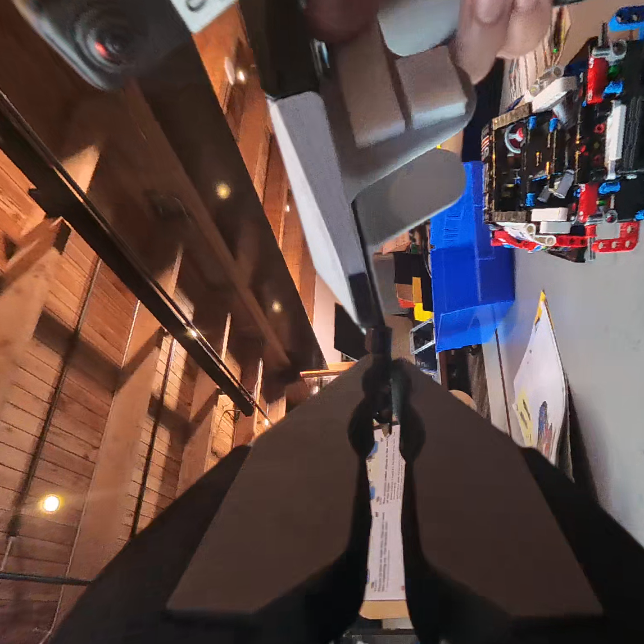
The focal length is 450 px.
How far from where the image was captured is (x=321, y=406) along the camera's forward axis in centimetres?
10.6

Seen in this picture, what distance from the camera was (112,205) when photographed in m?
4.636

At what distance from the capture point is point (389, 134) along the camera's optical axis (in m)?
0.145

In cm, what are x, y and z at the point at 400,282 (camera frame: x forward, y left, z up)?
(493.6, -89.1, 36.3)

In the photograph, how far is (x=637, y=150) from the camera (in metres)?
0.231

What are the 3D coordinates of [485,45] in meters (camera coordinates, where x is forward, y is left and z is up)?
(0.166, -0.057, 0.090)

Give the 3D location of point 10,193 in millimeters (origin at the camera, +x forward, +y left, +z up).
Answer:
(3622, 2035, 783)

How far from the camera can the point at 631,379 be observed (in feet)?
0.858

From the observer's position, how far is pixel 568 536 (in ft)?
0.213

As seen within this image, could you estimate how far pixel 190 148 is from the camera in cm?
504.8

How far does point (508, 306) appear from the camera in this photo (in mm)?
638

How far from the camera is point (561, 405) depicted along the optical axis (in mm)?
398
